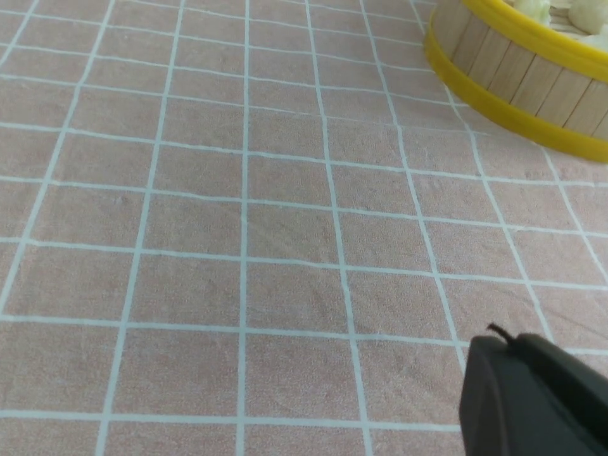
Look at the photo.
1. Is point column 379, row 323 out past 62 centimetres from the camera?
No
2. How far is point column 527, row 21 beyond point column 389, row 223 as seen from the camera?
5.9 centimetres
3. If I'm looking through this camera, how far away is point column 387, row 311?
26.4 centimetres
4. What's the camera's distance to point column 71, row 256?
24.9 centimetres
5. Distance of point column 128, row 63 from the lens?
36.2 centimetres
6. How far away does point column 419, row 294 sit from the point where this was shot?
27.4 centimetres
